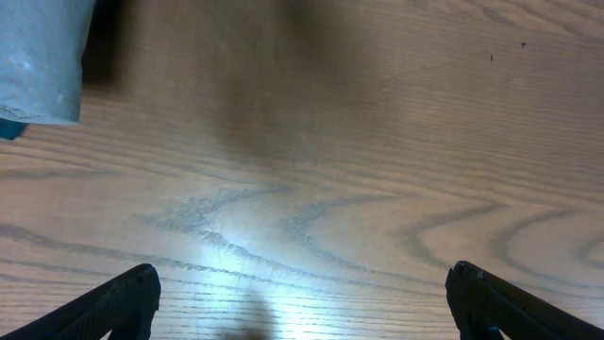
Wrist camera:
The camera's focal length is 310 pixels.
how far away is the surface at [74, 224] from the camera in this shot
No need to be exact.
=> 0.25 m
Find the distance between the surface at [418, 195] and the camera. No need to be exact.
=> 0.29 m
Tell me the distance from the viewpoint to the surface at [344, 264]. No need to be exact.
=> 0.28 m
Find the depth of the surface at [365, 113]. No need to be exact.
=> 0.28 m
